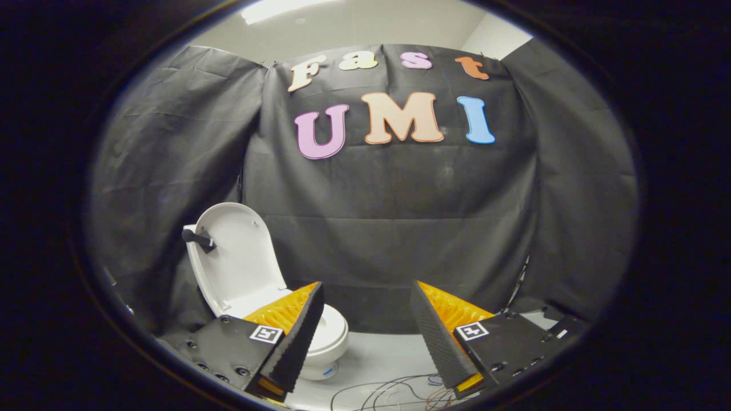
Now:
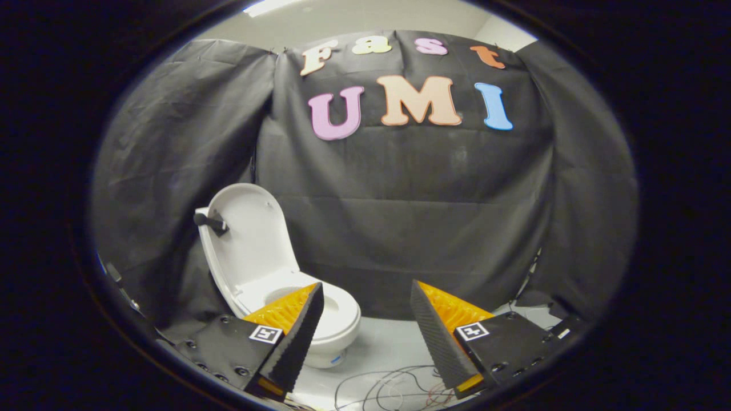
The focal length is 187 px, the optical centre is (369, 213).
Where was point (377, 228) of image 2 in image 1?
[363, 246]
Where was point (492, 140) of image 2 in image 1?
[474, 155]
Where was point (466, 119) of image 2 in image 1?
[449, 134]
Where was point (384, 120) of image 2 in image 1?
[367, 139]
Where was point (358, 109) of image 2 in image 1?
[343, 127]
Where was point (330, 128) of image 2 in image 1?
[316, 147]
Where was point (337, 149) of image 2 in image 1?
[323, 168]
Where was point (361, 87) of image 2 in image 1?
[346, 105]
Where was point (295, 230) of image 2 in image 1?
[281, 249]
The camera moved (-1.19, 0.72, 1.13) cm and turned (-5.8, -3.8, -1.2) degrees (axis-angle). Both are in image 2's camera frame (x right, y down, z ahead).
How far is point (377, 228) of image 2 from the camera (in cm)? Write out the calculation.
Same point in image 1: (363, 246)
Lens distortion: small
Without the rotation = (363, 246) rotated by (5.8, 3.8, 1.2) degrees = (375, 227)
Disparity in x = 375 - 377 = -2 px, too small to triangulate
Estimated depth ≈ 81.1 cm
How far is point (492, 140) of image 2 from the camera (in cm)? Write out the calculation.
Same point in image 1: (474, 155)
Lens distortion: too large to triangulate
Estimated depth ≈ 60.3 cm
